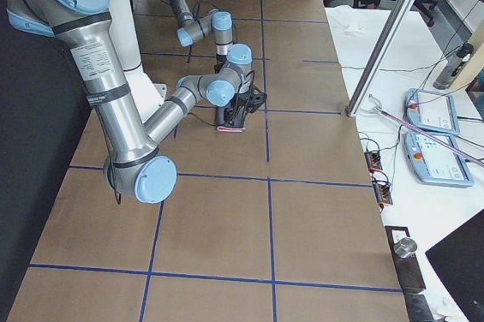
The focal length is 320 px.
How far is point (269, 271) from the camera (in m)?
1.026
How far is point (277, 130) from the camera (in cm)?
139.0
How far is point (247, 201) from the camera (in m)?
1.179
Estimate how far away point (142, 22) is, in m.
1.893
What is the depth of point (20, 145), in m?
1.090
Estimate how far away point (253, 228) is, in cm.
111.7
